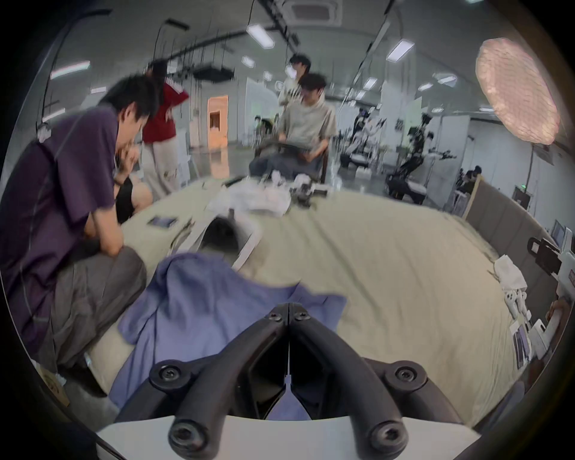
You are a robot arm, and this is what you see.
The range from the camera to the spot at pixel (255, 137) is 595cm.
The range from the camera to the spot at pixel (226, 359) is 5cm.
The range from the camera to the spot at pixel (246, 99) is 524cm.
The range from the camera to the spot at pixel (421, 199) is 214cm.
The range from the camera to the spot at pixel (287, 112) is 128cm.
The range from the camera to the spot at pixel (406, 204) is 89cm.
